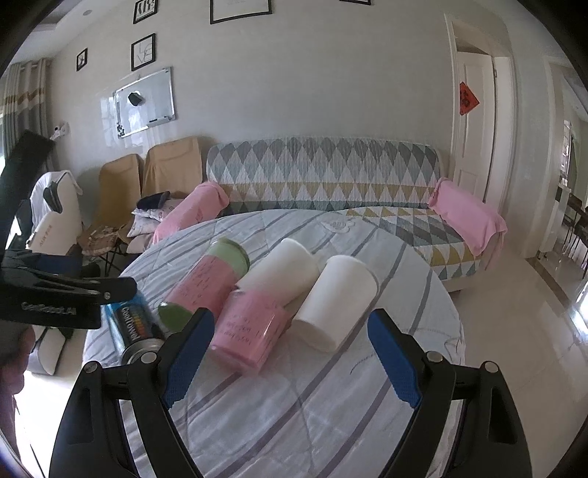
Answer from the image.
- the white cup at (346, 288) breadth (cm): 5.8
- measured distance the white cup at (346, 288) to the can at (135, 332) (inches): 8.4
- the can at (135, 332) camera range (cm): 17.2
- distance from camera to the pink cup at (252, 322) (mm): 197
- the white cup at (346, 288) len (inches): 4.0
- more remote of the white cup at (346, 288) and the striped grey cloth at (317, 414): white cup
